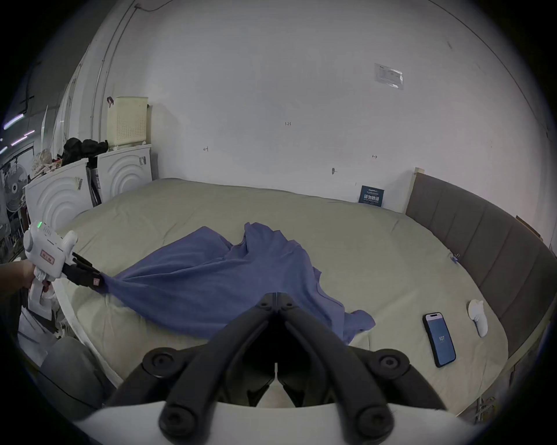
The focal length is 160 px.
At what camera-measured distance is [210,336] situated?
0.220 m

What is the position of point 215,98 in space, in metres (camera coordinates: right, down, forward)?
(-0.475, -0.948, 0.959)

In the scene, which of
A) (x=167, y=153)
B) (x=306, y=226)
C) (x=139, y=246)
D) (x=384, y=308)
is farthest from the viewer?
(x=167, y=153)

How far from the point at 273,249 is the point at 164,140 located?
1.533m

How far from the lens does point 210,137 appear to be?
1102mm

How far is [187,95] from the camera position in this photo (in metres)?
0.971

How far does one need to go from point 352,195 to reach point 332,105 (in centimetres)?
63.8

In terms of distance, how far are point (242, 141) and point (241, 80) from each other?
0.479 m

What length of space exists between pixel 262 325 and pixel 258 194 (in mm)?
925

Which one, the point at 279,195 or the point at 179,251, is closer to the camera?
the point at 179,251

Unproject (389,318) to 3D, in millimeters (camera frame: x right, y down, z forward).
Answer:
(244, 212, 269)

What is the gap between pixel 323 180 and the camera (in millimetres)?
1079

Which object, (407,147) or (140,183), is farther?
(140,183)

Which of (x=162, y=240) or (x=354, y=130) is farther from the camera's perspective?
(x=354, y=130)

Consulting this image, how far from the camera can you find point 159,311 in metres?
0.236

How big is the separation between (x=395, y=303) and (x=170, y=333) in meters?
0.486

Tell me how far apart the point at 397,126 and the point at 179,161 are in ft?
5.748

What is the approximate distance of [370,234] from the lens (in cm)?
60.4

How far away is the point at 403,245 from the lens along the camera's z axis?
52.9cm

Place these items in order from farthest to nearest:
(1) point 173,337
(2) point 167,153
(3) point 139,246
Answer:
(2) point 167,153 → (3) point 139,246 → (1) point 173,337

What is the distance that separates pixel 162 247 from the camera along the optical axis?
0.420 m

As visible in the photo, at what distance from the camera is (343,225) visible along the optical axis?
2.177ft

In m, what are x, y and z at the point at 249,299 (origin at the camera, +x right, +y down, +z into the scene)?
(-0.059, 0.155, 0.308)
